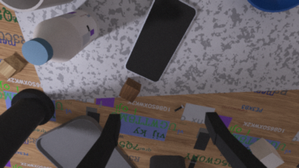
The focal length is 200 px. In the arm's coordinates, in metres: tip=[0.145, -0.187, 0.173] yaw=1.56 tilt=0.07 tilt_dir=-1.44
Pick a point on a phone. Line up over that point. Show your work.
Phone: pixel (160, 38)
Going straight down, the gripper lands at: (162, 38)
Gap right in the picture: about -0.004 m
Gap up in the picture: about 0.001 m
Picture right, in the arm's axes = (cos(yaw), sin(yaw)) = (cos(1.56), sin(1.56)) = (0.011, 1.000)
Picture up, in the arm's axes = (-sin(yaw), cos(yaw)) = (-1.000, 0.011)
Move = gap right * picture right + gap up * picture up = -0.004 * (0.011, 1.000) + 0.001 * (-1.000, 0.011) = (-0.001, -0.004) m
New position = tip + move = (0.145, -0.187) + (-0.001, -0.004) = (0.144, -0.191) m
Distance to move = sqrt((-0.001)^2 + (-0.004)^2) = 0.004 m
Lined up to begin with (within 0.02 m)? 0.004 < 0.02, so yes
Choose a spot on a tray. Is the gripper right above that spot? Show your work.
Tray: pixel (76, 143)
Going straight down, the gripper lands at: (162, 38)
Gap right in the picture: about -0.215 m
Gap up in the picture: about -0.269 m
Picture right, in the arm's axes = (cos(yaw), sin(yaw)) = (cos(1.56), sin(1.56)) = (0.011, 1.000)
Picture up, in the arm's axes = (-sin(yaw), cos(yaw)) = (-1.000, 0.011)
Move = gap right * picture right + gap up * picture up = -0.215 * (0.011, 1.000) + (-0.269) * (-1.000, 0.011) = (0.267, -0.218) m
New position = tip + move = (0.145, -0.187) + (0.267, -0.218) = (0.412, -0.405) m
Distance to move = sqrt(0.267^2 + (-0.218)^2) = 0.345 m
Lined up (within 0.02 m)? 0.345 >= 0.02, so no
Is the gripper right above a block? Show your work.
Block: pixel (11, 66)
Going straight down, the gripper lands at: (162, 38)
Gap right in the picture: about -0.293 m
Gap up in the picture: about -0.047 m
Picture right, in the arm's axes = (cos(yaw), sin(yaw)) = (cos(1.56), sin(1.56)) = (0.011, 1.000)
Picture up, in the arm's axes = (-sin(yaw), cos(yaw)) = (-1.000, 0.011)
Move = gap right * picture right + gap up * picture up = -0.293 * (0.011, 1.000) + (-0.047) * (-1.000, 0.011) = (0.044, -0.294) m
New position = tip + move = (0.145, -0.187) + (0.044, -0.294) = (0.189, -0.481) m
Distance to move = sqrt(0.044^2 + (-0.294)^2) = 0.297 m
Lined up (within 0.02 m)? 0.297 >= 0.02, so no
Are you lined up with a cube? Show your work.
Cube: pixel (130, 90)
Going straight down, the gripper lands at: (162, 38)
Gap right in the picture: about -0.062 m
Gap up in the picture: about -0.097 m
Picture right, in the arm's axes = (cos(yaw), sin(yaw)) = (cos(1.56), sin(1.56)) = (0.011, 1.000)
Picture up, in the arm's axes = (-sin(yaw), cos(yaw)) = (-1.000, 0.011)
Move = gap right * picture right + gap up * picture up = -0.062 * (0.011, 1.000) + (-0.097) * (-1.000, 0.011) = (0.096, -0.063) m
New position = tip + move = (0.145, -0.187) + (0.096, -0.063) = (0.241, -0.250) m
Distance to move = sqrt(0.096^2 + (-0.063)^2) = 0.115 m
Lined up (within 0.02 m)? 0.115 >= 0.02, so no
